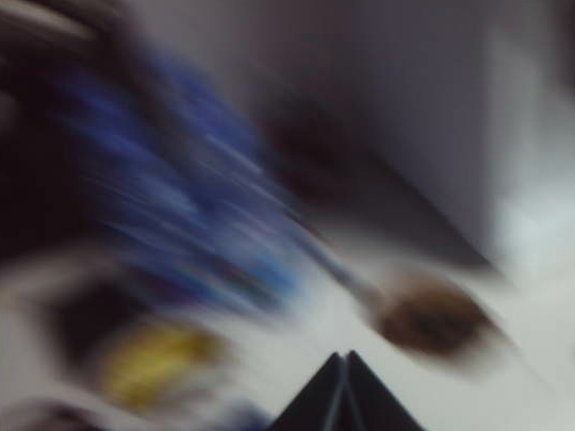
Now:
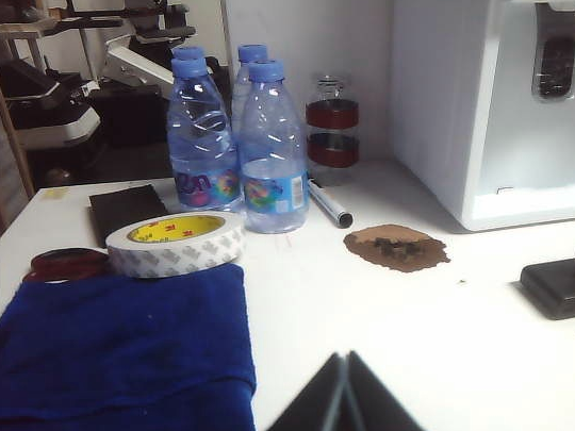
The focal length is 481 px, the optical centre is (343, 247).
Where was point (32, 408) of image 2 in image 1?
out of view
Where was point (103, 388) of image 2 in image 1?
out of view
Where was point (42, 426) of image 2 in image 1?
out of view
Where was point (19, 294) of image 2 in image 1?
out of view
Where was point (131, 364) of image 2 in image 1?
out of view
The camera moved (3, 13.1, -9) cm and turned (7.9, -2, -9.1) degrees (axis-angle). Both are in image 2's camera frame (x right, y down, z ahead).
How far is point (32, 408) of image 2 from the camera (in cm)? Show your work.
Same point in image 1: out of view, so can't triangulate
Depth ≈ 26.2 cm
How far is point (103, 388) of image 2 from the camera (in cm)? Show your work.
Same point in image 1: out of view, so can't triangulate
Depth ≈ 27.4 cm
